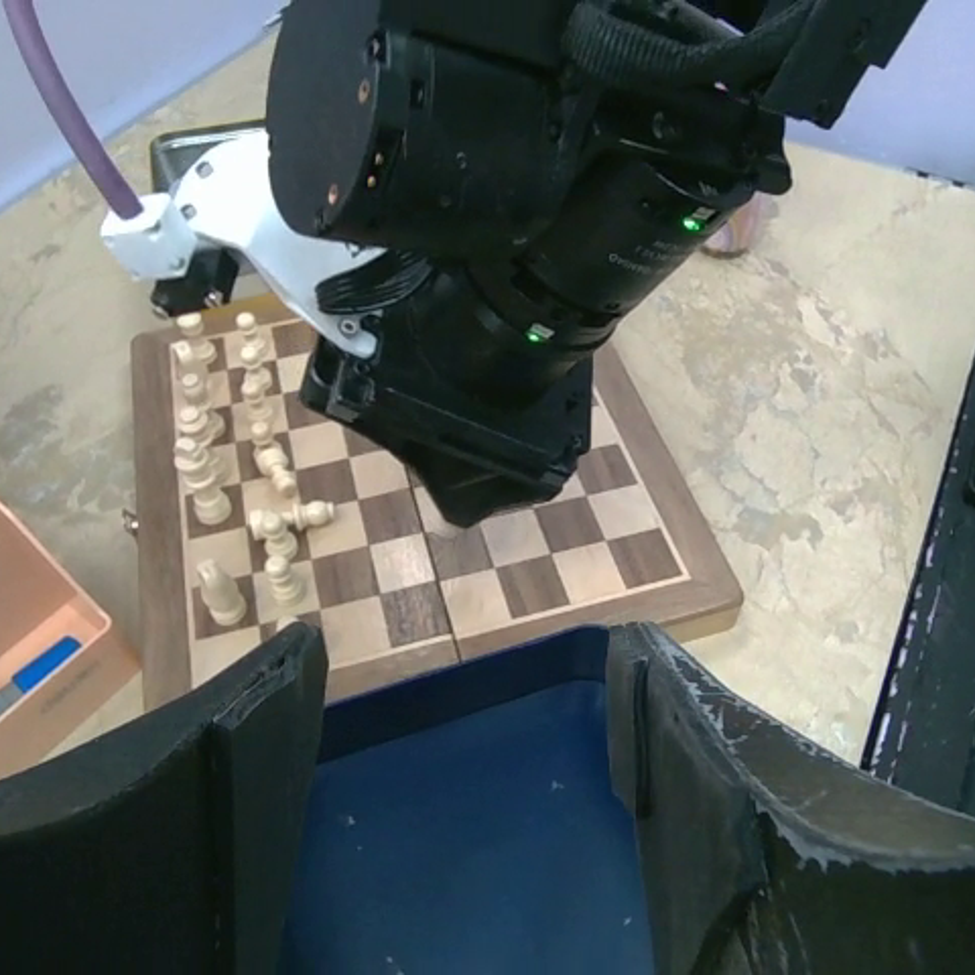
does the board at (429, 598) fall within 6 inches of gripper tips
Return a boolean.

False

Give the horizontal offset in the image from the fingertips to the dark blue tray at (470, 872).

Left 0.015 metres.

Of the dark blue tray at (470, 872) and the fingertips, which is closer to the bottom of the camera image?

The dark blue tray at (470, 872).

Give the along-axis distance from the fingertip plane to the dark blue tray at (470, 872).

0.050 metres.

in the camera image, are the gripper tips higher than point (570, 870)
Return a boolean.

True.

